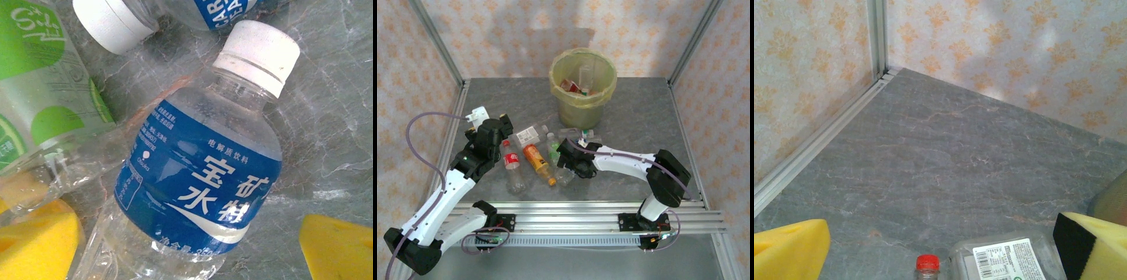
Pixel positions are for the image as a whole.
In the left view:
From the look of it, the green-labelled bottle at pixel (35,87) is 0.10 meters from the camera.
From the lens, pixel (268,263) is about 0.14 meters away.
Measured from the camera, pixel (204,250) is 0.08 meters away.
The range from the camera to pixel (59,244) is 0.08 meters.
